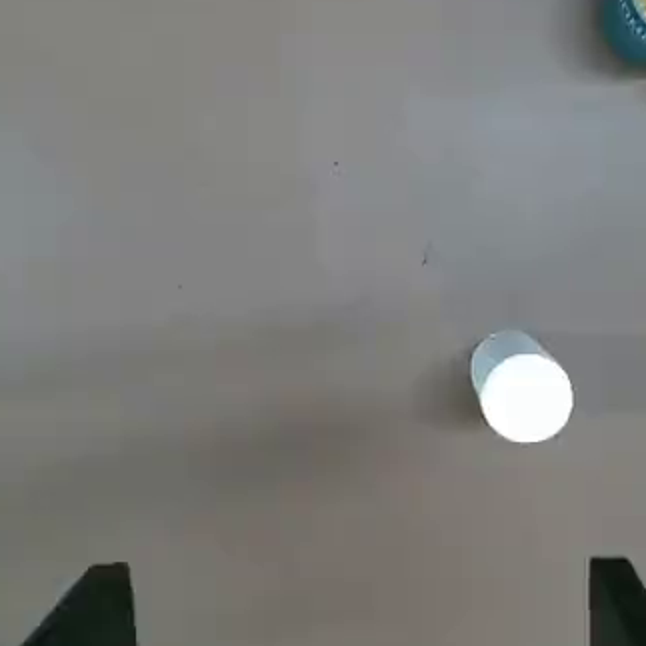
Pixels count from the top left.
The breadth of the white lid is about 5.7cm.
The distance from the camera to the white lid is 48.2cm.
